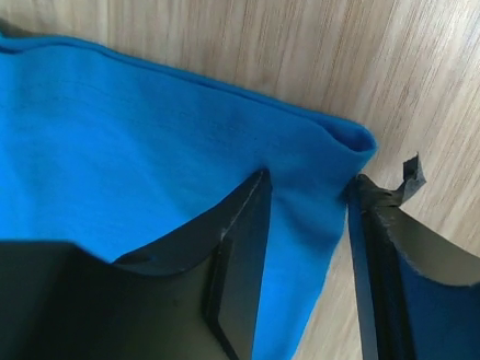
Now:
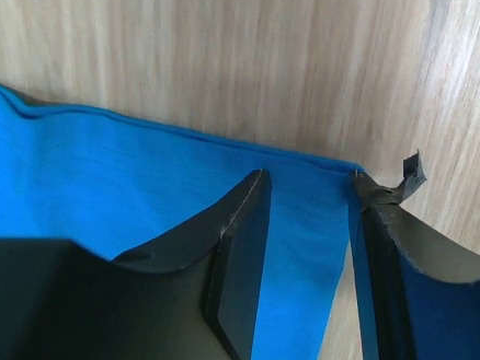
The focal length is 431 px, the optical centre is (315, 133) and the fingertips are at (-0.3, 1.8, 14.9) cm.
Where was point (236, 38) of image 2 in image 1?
out of view
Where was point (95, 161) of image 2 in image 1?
[84, 103]
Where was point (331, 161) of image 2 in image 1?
[355, 126]
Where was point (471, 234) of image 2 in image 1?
out of view
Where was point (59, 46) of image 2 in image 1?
out of view
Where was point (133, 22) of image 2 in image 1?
out of view
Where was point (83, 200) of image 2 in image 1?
[68, 147]
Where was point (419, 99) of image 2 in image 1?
[465, 64]
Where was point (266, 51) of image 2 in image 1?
out of view
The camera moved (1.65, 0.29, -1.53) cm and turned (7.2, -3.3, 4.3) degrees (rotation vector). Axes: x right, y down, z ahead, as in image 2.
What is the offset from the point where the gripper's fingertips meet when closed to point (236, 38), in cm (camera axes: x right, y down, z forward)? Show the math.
In image 1: out of view, so can't triangulate
Estimated depth ~ 13.9 cm
Right of the camera = (x - centre x) * depth / focal length = (236 - 315) * 13.9 / 431 = -2.5 cm
Down from the camera = (y - centre y) * depth / focal length = (38 - 133) * 13.9 / 431 = -3.1 cm
Offset = (right, down, depth) - fingertips = (-2.5, -3.1, 13.9) - (-0.3, 1.8, 14.9) = (-2.2, -4.9, -1.0) cm
Between the fingers? no
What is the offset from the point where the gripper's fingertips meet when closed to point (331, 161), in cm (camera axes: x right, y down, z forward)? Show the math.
In image 1: (355, 126)
Lens distortion: small
Corrected for the turn = (355, 126) rotated by (-7.2, 3.3, -4.3) degrees = (382, 176)
Parallax in x = 382 - 331 = 51 px
Pixels from centre = 382 - 315 = 67 px
Depth = (focal length * move right - pixels from centre * move ahead) / parallax = (431 * 1.65 - 67 * (-1.53)) / 51 = (711.15 - (-102.51)) / 51 = 813.66 / 51 = 16.0 cm
Right of the camera = (x - centre x) * depth / focal length = (331 - 315) * 16.0 / 431 = 0.6 cm
Down from the camera = (y - centre y) * depth / focal length = (161 - 133) * 16.0 / 431 = 1.0 cm
Offset = (right, down, depth) - fingertips = (0.6, 1.0, 16.0) - (-0.3, 1.8, 14.9) = (0.9, -0.8, 1.1) cm
Between the fingers? maybe
